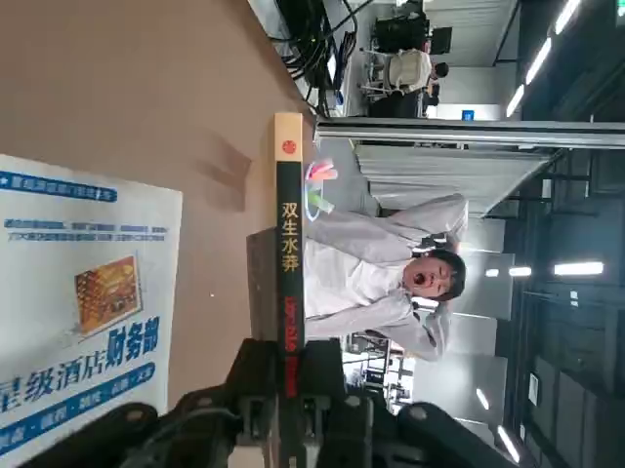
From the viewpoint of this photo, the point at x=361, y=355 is 5.7 metres away.
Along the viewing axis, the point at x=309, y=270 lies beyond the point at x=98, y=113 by 1.0 metres.
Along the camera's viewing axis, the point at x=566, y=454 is 4.5 metres out.
